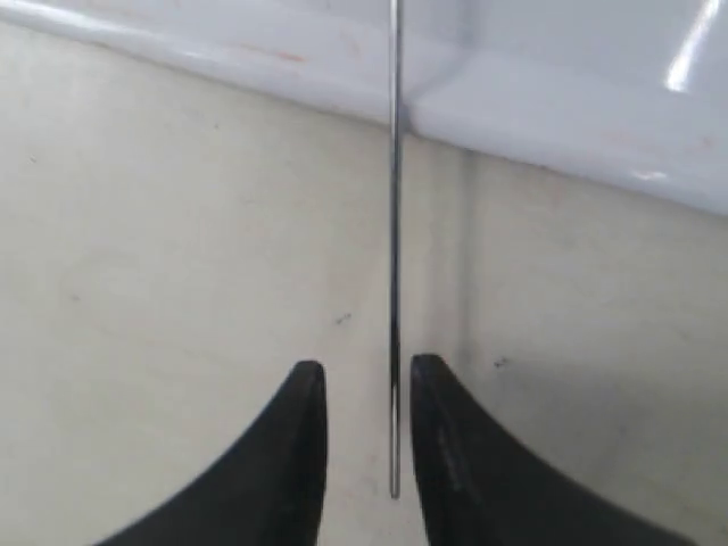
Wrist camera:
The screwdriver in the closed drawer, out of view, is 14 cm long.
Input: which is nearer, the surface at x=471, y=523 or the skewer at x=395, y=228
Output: The surface at x=471, y=523.
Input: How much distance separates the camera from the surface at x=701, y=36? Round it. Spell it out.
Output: Eleven centimetres.
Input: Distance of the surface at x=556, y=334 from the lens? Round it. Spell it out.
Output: Thirteen centimetres.
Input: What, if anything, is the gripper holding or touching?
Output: It doesn't seem to be holding anything yet, as its black fingers are open on either side of a thin rod.
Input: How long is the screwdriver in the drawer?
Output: 14 cm
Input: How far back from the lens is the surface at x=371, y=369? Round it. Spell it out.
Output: Fourteen centimetres.
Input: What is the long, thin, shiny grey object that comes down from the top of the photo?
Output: It looks like a thin metal rod, possibly a skewer.
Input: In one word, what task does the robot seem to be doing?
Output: Grasping
